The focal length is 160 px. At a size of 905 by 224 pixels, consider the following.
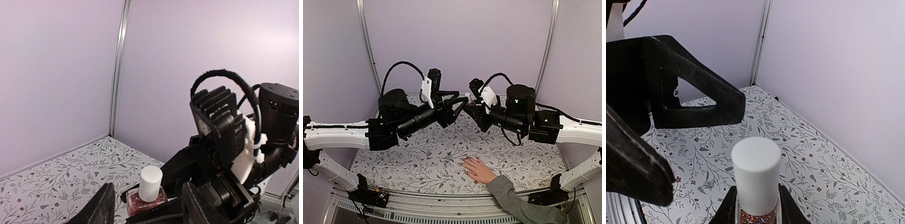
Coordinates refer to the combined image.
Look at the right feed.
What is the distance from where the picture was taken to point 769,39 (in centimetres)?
77.4

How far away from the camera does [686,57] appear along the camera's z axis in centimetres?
7.4

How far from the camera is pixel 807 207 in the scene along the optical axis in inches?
15.12

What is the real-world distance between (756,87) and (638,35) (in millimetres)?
655

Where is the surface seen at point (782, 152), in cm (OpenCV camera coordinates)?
(9.3, 14.5, 54.1)

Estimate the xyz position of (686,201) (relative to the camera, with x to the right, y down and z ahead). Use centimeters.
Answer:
(-18.2, 23.6, 34.1)

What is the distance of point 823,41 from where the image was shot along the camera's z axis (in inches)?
22.11

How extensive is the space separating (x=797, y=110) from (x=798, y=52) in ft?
0.908

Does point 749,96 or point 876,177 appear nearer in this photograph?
point 876,177

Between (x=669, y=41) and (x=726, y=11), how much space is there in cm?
66.4

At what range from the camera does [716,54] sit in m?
0.710

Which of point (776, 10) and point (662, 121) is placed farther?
point (776, 10)

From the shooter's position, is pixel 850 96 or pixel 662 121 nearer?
pixel 662 121

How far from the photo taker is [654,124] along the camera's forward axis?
10.5cm

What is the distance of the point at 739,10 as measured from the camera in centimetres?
64.0

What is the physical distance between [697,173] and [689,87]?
1.444 feet

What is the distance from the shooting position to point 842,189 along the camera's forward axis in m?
0.439
